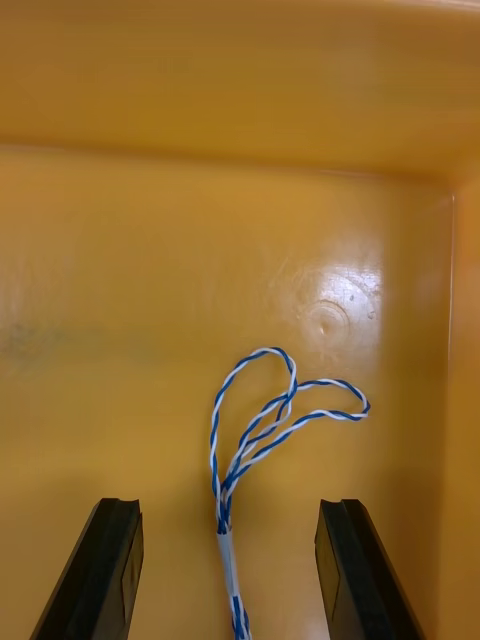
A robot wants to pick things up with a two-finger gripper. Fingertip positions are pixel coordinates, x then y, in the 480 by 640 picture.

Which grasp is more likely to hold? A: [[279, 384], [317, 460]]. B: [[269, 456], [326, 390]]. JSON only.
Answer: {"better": "A", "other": "finger_hits_object"}

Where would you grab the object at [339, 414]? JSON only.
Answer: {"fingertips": [[257, 395], [297, 469]]}

